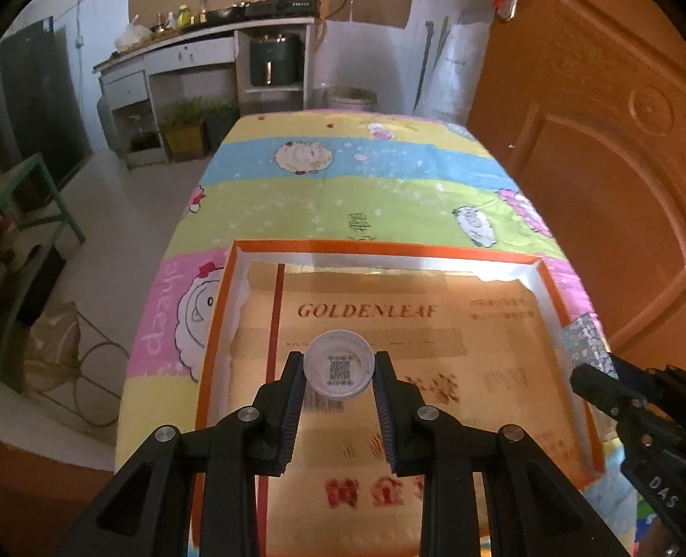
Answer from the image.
In the comparison between point x=401, y=367 and the orange-rimmed shallow box at x=392, y=251, the closer to the camera is point x=401, y=367.
A straight line from the white bottle cap at x=339, y=370 to the table at x=346, y=175 would be 0.29 m long.
Seen from the camera, the table at x=346, y=175 lies at a depth of 0.35 m.
In terms of distance to the camera, between point x=142, y=244 and the white bottle cap at x=339, y=370 the larger belongs to point x=142, y=244.
Along the camera's viewing axis, point x=356, y=45 is 1.26 m out.
Looking at point x=530, y=305 and point x=528, y=109, the one further back is point x=528, y=109.
Point x=220, y=222 sits 0.29 m from the camera.
